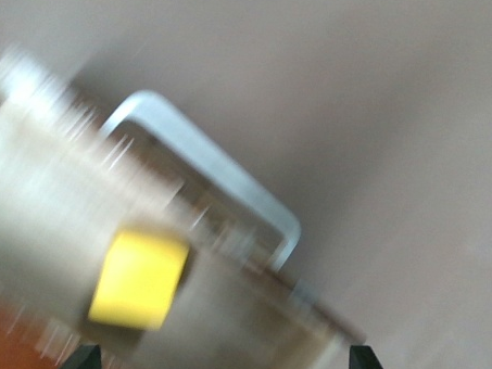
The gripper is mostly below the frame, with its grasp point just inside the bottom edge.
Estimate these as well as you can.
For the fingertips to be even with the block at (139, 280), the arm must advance 0.14 m.
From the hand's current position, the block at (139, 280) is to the left.
